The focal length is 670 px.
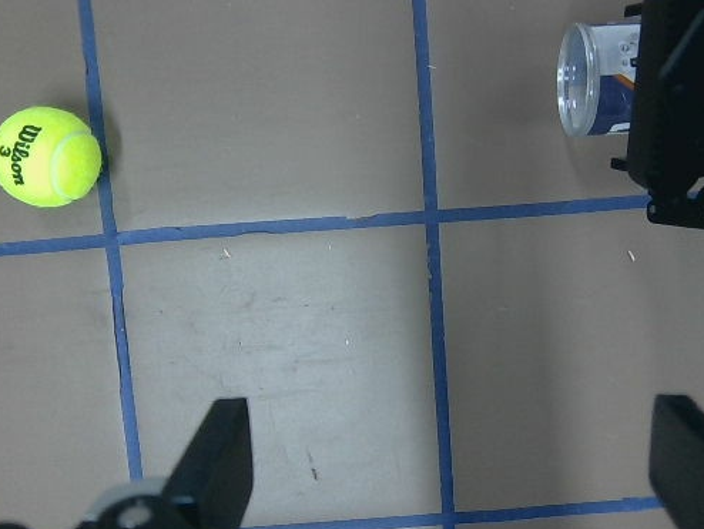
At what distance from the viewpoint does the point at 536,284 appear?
49.6cm

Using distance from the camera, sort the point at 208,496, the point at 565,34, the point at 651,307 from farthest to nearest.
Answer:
1. the point at 651,307
2. the point at 565,34
3. the point at 208,496

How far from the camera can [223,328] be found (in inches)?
20.22

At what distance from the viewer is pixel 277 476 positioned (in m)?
0.53

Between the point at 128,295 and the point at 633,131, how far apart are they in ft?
1.25

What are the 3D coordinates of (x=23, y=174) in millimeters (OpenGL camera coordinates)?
(-210, 58, -442)

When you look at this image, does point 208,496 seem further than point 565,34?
No

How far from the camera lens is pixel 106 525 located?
0.10 meters

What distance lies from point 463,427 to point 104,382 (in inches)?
10.87

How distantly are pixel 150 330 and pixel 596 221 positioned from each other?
1.133ft

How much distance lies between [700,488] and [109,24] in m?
0.49

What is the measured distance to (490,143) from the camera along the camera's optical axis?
0.48 meters

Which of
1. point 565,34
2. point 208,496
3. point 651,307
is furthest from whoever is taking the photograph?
point 651,307

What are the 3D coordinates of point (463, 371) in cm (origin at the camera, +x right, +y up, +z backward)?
(8.6, -8.2, -50.8)

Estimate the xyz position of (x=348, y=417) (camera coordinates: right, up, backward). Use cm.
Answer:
(-0.2, -11.7, -51.8)

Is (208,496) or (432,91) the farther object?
(432,91)

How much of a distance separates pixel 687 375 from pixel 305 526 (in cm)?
31.9

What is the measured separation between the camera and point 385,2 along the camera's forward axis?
1.559ft

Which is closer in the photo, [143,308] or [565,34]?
[565,34]

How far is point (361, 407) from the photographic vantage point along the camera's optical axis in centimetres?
51.6

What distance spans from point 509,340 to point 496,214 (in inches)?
3.79

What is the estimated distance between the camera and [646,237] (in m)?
0.49

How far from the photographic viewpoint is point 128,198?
50.4cm
